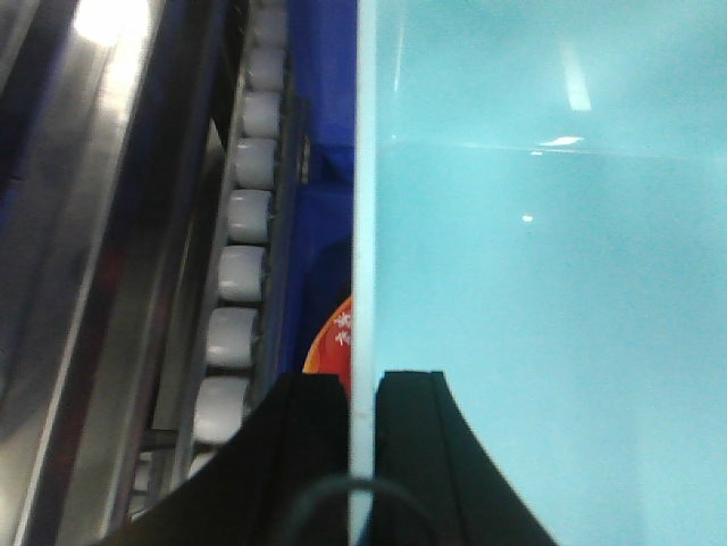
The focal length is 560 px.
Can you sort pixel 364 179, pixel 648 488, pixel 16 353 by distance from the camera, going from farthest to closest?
pixel 16 353 > pixel 648 488 > pixel 364 179

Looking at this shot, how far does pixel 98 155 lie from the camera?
30.1 centimetres

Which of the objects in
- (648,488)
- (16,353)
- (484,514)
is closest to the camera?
(484,514)

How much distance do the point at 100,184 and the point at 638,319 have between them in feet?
0.845

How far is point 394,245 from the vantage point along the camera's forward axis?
0.727 feet

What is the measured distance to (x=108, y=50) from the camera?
33.2 centimetres

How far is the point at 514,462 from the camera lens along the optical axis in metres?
0.199

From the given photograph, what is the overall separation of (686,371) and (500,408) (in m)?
0.071

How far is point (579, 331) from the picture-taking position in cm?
20.8

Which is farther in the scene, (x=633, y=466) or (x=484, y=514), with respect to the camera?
(x=633, y=466)

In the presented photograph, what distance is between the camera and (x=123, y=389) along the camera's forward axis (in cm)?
27.6

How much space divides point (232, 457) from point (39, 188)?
26.2cm

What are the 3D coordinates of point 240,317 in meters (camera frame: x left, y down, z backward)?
(0.059, 0.038, -0.305)

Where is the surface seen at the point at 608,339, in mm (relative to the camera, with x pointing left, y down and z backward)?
(-95, 34, -208)

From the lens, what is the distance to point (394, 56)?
214 mm

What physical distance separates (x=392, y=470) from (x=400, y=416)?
0.042ft

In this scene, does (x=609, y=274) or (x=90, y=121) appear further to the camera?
(x=90, y=121)

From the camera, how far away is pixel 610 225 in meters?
0.223

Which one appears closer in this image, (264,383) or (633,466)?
(633,466)

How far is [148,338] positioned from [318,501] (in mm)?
230

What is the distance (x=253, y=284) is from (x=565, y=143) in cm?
16.8

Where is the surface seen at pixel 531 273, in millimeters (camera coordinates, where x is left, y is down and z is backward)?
(-69, 10, -214)

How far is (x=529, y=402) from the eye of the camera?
0.202m
